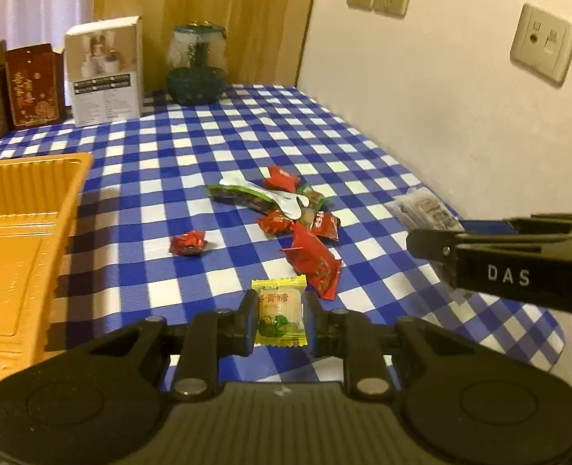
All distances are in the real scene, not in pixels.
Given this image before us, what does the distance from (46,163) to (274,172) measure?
0.925 ft

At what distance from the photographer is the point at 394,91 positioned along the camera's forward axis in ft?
1.608

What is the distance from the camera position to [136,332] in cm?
8.3

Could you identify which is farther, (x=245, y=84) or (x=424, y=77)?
(x=245, y=84)

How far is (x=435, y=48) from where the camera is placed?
1.258 feet

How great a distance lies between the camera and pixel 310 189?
0.384m

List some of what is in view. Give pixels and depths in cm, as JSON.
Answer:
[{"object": "orange tray", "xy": [19, 224], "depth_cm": 27.0}, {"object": "tabletop", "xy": [215, 133], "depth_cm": 49.4}, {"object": "wall", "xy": [436, 96], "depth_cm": 41.4}, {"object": "red box", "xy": [34, 85], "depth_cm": 38.4}, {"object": "white box", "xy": [104, 70], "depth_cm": 41.6}, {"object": "yellow-wrapped candy", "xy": [279, 312], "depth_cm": 14.7}]

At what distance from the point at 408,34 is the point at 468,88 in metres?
0.152

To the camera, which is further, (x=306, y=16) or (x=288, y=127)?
(x=306, y=16)

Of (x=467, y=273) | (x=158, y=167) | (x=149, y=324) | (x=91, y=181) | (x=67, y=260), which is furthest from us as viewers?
(x=158, y=167)

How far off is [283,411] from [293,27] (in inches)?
31.41

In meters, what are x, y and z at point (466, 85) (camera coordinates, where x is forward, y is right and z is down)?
(0.359, 0.264, -0.211)

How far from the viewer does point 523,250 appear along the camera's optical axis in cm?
10.1

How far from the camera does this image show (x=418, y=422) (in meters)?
0.047

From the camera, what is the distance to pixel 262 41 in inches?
25.24

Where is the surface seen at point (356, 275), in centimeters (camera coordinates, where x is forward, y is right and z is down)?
(30.8, 7.1, 4.3)

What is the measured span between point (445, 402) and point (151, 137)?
51.3 cm

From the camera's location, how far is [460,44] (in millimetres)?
343
